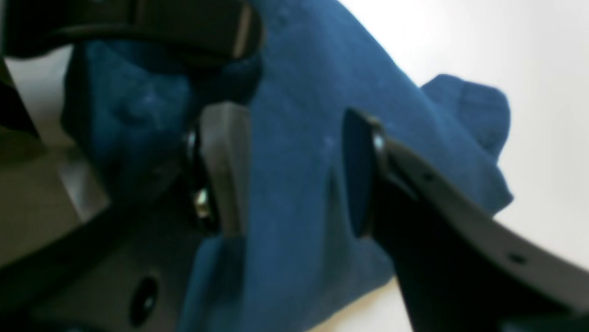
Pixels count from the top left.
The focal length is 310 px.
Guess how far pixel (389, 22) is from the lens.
~20.8 centimeters.

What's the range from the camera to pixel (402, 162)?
~8.5 centimeters.

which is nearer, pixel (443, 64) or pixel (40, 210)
Pixel (443, 64).

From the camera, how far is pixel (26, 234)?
~107.5 centimeters.

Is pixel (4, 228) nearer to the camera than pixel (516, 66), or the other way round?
Pixel (516, 66).

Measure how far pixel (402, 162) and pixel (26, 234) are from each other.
~140.2 centimeters.

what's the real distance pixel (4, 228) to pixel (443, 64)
~146.1 centimeters.

